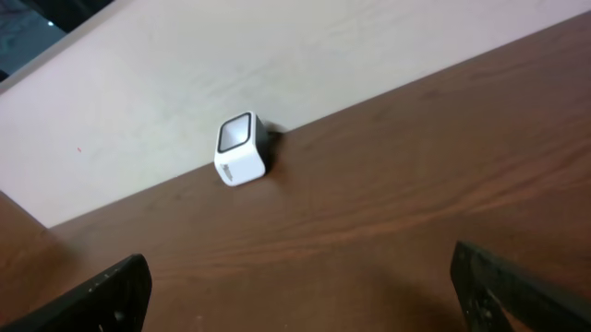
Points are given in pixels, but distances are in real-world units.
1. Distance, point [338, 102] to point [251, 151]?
20.5 centimetres or so.
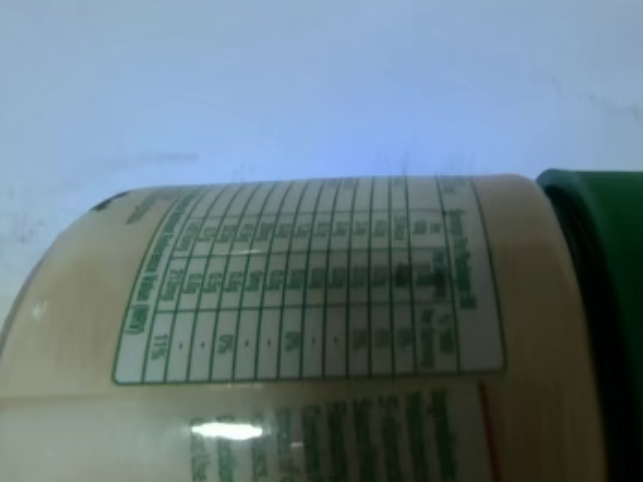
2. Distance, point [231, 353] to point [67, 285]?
2.4 centimetres or so.
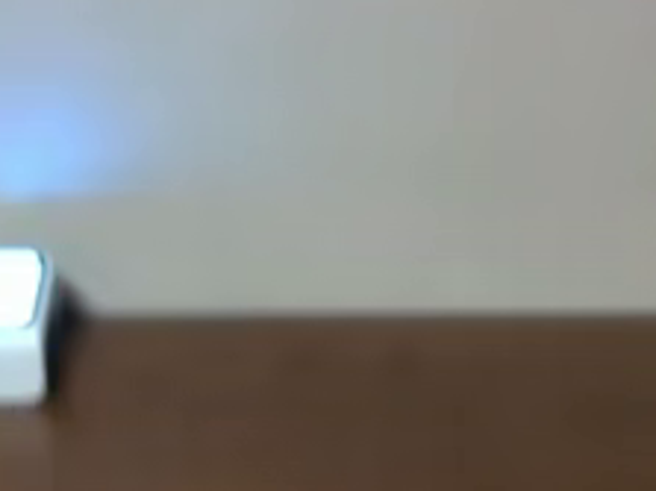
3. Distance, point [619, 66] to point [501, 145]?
10.8 centimetres or so.
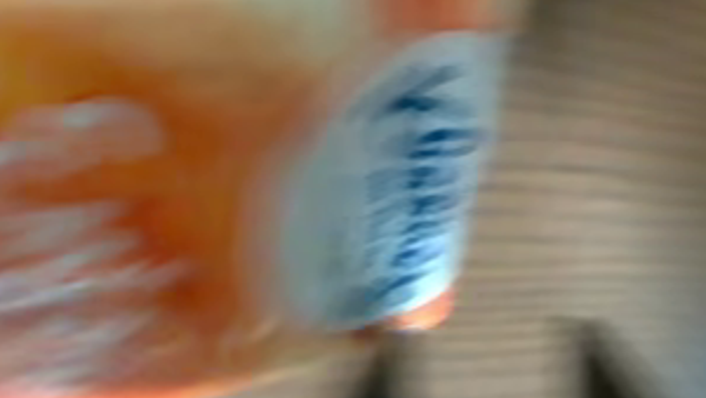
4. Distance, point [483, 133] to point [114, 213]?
6.2 centimetres or so.
